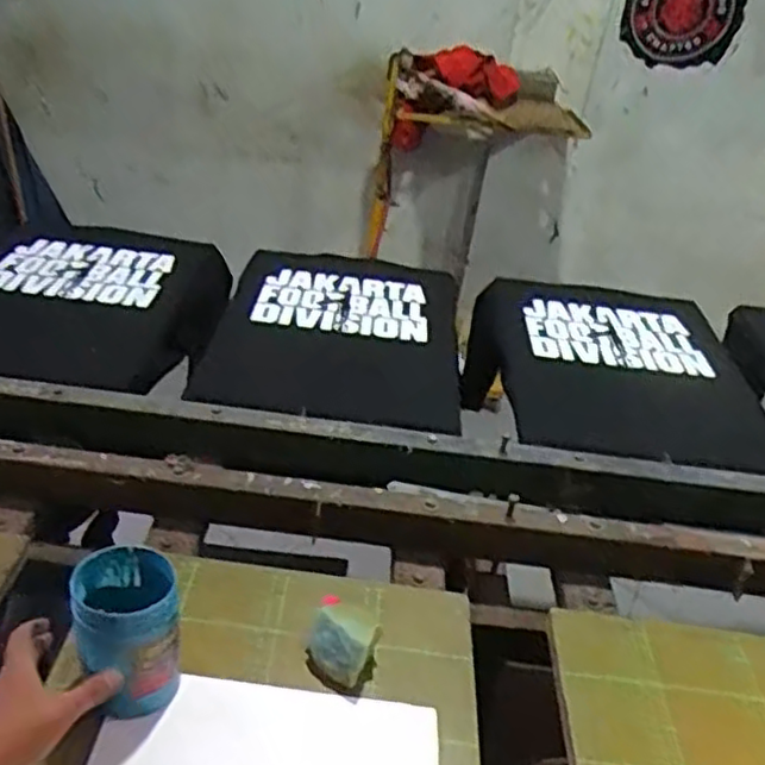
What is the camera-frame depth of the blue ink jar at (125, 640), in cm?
70.2
